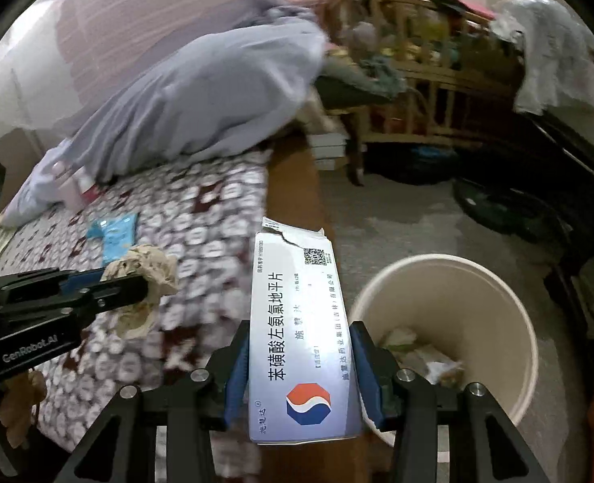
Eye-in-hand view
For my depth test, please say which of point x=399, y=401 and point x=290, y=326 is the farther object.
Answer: Point x=290, y=326.
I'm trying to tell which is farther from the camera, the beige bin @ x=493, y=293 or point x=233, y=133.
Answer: Point x=233, y=133.
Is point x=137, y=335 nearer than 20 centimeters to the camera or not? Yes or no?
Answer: Yes.
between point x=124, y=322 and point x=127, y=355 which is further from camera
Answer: Point x=127, y=355.
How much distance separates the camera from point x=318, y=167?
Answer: 107.9 centimeters.
